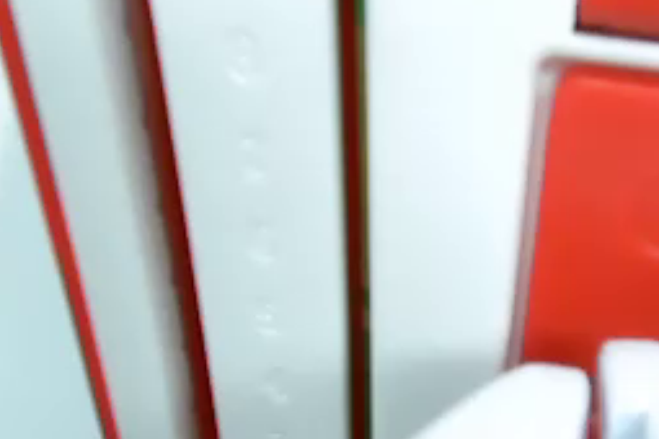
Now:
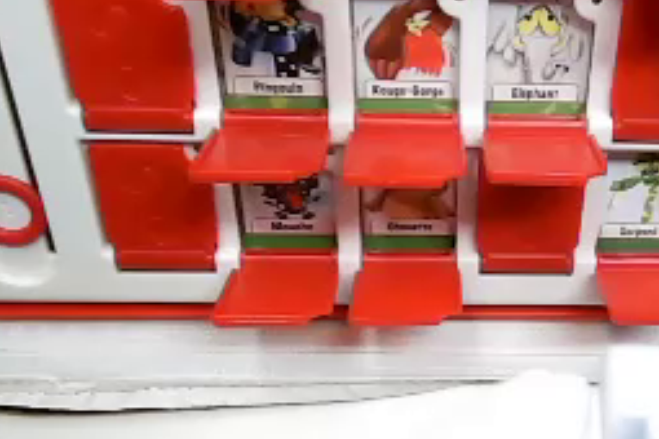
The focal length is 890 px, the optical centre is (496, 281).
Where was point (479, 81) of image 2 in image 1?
out of view
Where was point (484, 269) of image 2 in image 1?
out of view
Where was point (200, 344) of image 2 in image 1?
out of view
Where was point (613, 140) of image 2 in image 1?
out of view
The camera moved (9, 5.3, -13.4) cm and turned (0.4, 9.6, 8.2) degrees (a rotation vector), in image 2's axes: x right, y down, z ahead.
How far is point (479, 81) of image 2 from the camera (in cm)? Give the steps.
Same point in image 1: out of view, so can't triangulate
Depth by eye ≈ 21.7 cm
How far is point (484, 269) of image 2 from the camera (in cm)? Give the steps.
Same point in image 1: out of view, so can't triangulate
Depth by eye ≈ 24.5 cm
